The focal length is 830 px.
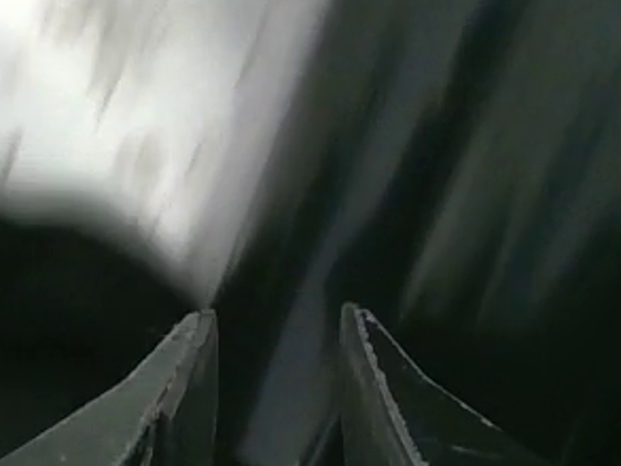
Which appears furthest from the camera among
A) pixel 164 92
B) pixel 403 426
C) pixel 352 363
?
pixel 164 92

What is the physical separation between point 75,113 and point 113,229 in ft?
0.101

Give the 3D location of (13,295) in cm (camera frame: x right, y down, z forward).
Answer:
(-6.9, 1.5, 19.1)

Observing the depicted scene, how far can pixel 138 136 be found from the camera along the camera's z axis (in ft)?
0.649

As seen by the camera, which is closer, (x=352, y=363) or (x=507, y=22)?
(x=352, y=363)

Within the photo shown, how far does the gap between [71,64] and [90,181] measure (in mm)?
29

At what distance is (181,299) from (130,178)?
33 mm

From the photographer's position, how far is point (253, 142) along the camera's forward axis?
0.694 feet

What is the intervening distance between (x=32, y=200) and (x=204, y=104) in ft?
0.153

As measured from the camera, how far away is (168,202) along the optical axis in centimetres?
20.8

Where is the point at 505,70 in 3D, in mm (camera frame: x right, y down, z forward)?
(48, -40, 207)

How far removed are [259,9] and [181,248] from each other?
62 mm

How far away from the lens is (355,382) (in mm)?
137

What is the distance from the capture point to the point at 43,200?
193 mm

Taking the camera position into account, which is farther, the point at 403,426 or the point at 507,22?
the point at 507,22

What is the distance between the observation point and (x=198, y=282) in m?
0.212

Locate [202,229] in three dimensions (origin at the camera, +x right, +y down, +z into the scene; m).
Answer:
(-0.028, -0.001, 0.211)

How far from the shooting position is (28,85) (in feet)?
0.590

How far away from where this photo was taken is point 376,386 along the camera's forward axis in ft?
0.362

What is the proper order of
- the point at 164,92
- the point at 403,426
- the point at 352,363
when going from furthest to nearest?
1. the point at 164,92
2. the point at 352,363
3. the point at 403,426

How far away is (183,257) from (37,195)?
0.039 m

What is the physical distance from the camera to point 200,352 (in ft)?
0.417
